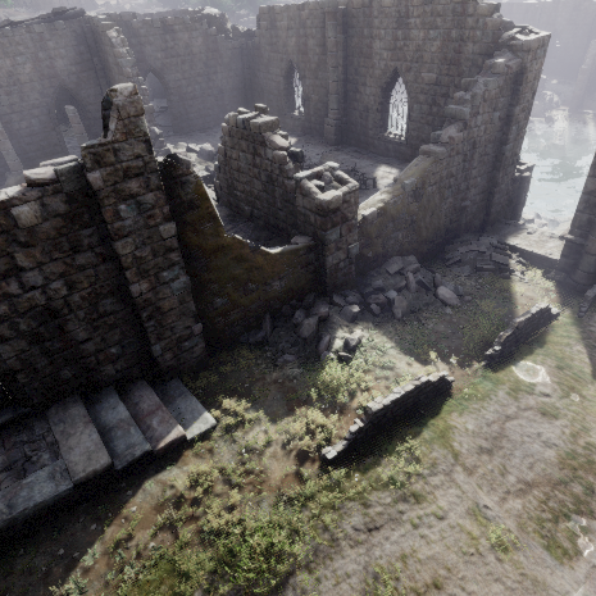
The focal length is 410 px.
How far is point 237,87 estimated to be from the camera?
29.1 m

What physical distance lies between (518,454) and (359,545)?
160 inches

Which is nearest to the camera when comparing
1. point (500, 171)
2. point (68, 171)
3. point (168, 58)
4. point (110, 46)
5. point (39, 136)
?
point (68, 171)

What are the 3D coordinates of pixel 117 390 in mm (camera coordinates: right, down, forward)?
(-4497, 2304, 10354)

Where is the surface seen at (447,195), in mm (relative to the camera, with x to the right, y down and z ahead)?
(5889, -4012, 15904)

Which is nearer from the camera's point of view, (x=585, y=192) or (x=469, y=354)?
(x=469, y=354)

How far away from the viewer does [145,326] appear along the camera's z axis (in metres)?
9.81

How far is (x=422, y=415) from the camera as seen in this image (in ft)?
32.5

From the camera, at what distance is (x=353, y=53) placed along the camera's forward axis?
20.9 metres

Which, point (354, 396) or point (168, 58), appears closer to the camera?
point (354, 396)

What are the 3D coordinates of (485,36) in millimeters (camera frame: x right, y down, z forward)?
(7214, -10051, 15565)

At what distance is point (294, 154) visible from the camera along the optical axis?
13000 mm

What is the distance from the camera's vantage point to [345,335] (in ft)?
39.8

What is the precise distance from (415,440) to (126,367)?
7163 mm

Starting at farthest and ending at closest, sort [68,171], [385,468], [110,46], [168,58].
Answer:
[168,58], [110,46], [385,468], [68,171]

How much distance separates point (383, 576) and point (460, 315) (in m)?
8.65

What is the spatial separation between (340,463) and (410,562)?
2.31 meters

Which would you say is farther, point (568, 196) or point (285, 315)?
point (568, 196)

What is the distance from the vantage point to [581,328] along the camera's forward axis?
41.3 feet

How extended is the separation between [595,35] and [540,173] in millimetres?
24034

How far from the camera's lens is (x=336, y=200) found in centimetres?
1162

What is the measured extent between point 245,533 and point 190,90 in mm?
27622

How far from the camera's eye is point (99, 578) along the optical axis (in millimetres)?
7280
